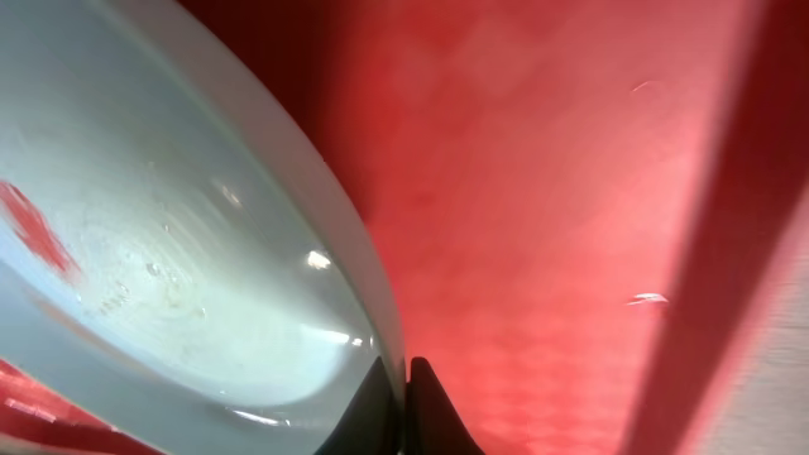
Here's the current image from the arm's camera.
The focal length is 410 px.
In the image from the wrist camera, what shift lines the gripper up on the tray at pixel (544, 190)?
The sideways and vertical offset from the gripper's axis to the tray at pixel (544, 190) is 3.5 cm to the right and 3.7 cm up.

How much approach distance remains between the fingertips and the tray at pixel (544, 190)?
The along-axis distance from the fingertips to the tray at pixel (544, 190) works out to 2.3 cm.

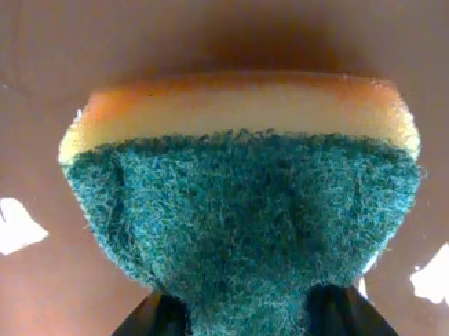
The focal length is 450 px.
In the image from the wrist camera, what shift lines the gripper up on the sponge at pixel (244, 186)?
The sideways and vertical offset from the gripper's axis to the sponge is 0.1 cm to the left and 3.5 cm up.

